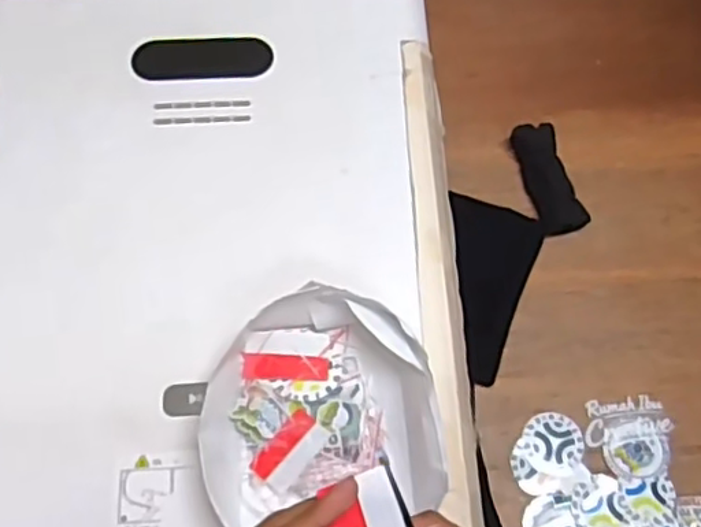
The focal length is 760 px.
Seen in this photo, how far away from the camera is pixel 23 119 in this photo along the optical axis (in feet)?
2.160

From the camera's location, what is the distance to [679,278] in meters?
0.785

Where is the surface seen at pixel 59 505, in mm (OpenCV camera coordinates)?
(-204, 170, 547)

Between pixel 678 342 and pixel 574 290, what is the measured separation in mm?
115

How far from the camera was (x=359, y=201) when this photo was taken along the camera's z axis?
63.4 cm

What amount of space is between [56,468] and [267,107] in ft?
1.089

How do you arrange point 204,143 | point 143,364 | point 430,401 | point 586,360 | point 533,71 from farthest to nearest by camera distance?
point 533,71 → point 586,360 → point 204,143 → point 143,364 → point 430,401

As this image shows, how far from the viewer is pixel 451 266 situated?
2.049 feet

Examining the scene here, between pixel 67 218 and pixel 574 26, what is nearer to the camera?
pixel 67 218

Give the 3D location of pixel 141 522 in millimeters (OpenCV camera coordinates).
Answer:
(-145, 180, 540)

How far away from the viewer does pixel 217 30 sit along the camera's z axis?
27.14 inches

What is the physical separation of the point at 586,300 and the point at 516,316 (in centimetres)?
8.0

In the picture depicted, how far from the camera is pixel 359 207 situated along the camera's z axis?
0.633 metres

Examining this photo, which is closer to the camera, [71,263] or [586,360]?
[71,263]

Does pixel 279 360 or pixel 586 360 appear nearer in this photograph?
pixel 279 360

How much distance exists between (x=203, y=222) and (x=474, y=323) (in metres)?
0.295

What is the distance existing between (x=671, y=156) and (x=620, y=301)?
0.192 metres

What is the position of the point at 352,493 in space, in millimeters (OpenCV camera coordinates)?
(1, 115, 383)

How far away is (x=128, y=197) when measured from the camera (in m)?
0.639

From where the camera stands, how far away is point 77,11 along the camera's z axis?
2.273 ft

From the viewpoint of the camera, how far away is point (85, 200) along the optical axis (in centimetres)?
63.7

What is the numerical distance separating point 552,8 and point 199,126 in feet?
1.667

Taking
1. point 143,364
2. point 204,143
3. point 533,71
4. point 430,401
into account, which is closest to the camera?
point 430,401
